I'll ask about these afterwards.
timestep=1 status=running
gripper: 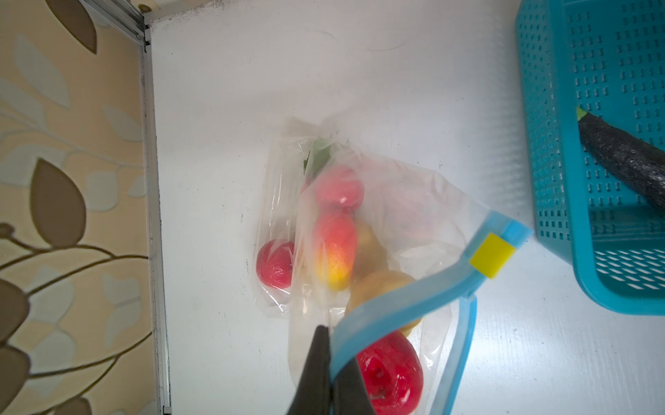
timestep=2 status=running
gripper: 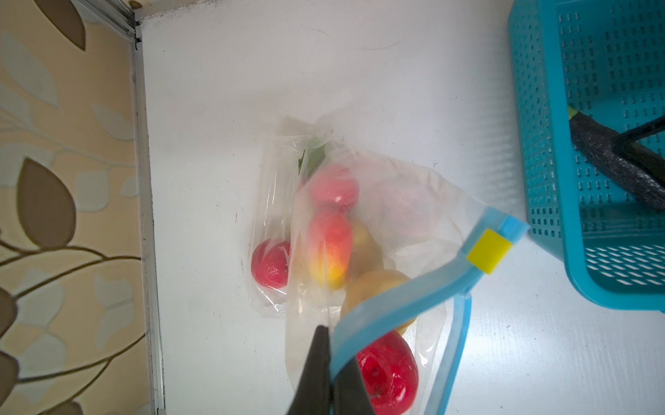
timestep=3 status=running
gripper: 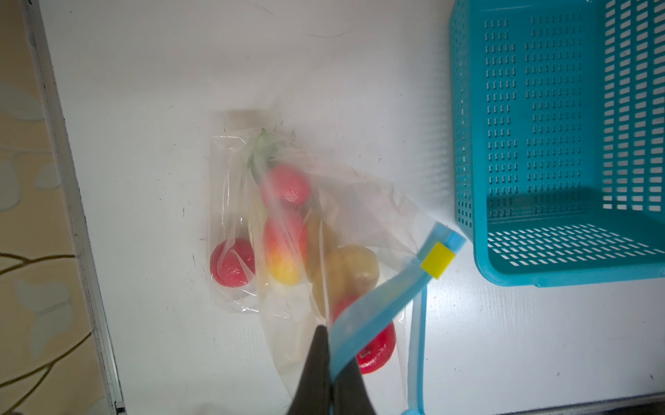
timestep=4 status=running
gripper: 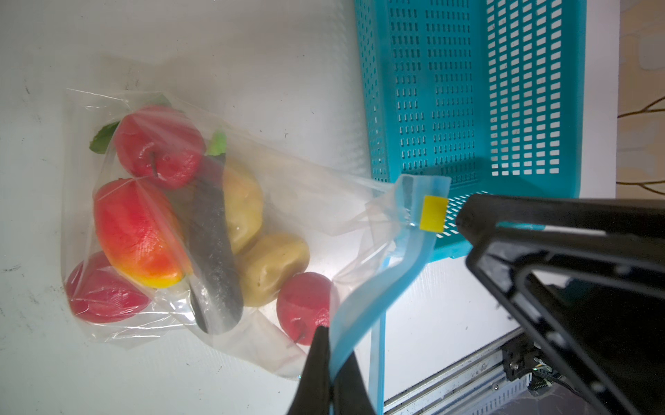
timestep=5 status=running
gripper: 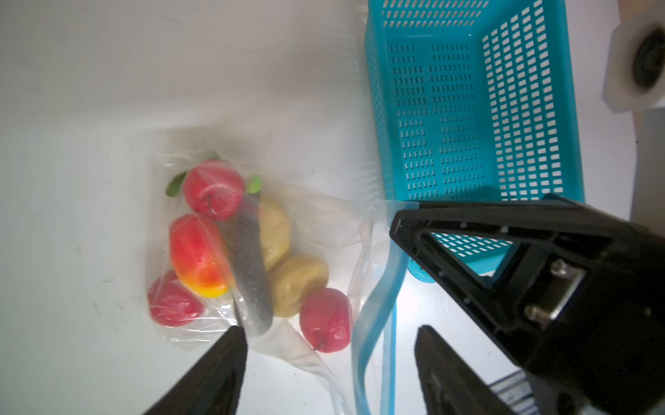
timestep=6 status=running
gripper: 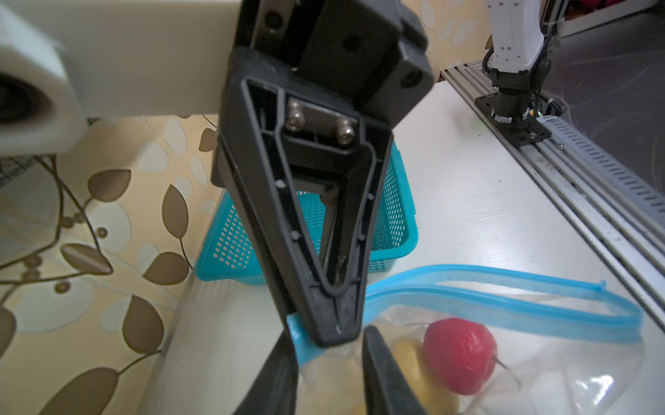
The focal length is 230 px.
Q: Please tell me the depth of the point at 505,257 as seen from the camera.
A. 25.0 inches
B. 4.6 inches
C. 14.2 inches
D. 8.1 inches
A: C
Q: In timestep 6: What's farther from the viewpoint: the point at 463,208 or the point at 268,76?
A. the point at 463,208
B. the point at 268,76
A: A
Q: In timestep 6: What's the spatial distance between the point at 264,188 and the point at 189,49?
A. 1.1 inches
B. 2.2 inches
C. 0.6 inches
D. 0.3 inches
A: B
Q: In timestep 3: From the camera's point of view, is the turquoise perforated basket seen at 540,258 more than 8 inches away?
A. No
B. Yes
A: B
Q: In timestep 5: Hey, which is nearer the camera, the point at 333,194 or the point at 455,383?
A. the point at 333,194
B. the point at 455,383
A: B
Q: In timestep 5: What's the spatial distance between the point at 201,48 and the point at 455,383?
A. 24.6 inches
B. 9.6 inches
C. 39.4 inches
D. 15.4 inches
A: D
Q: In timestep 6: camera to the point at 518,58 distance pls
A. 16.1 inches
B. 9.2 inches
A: A
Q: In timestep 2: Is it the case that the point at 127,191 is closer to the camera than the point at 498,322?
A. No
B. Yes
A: A
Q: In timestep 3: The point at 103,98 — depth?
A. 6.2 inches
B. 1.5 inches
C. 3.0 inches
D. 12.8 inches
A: D
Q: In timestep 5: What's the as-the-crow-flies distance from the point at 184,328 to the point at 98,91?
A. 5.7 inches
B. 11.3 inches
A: B
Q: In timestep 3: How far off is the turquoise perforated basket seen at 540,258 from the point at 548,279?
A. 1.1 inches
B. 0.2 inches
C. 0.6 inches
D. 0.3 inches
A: A
